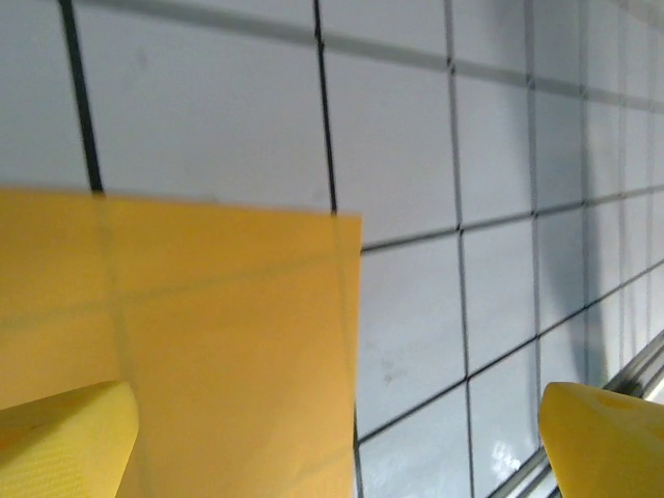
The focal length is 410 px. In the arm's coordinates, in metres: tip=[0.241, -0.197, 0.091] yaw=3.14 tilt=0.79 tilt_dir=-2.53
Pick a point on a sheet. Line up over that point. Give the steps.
Sheet: pixel (206, 342)
Spot straight below the gripper: (195, 332)
Offset right in the image ~ 0.005 m
Offset up in the image ~ -0.004 m
Image right, in the arm's axes = (cos(yaw), sin(yaw)) = (cos(3.14), sin(3.14)) = (-1.000, 0.002)
Image up, in the arm's axes = (-sin(yaw), cos(yaw)) = (-0.002, -1.000)
Move = offset right * image right + offset up * image up = 0.005 * (-1.000, 0.002) + (-0.004) * (-0.002, -1.000) = (-0.005, 0.004) m
New position = tip + move = (0.241, -0.197) + (-0.005, 0.004) = (0.236, -0.193) m
Distance to move = sqrt((-0.005)**2 + 0.004**2) = 0.006 m
Lined up before moving (within 0.02 m)? 0.006 < 0.02, so yes
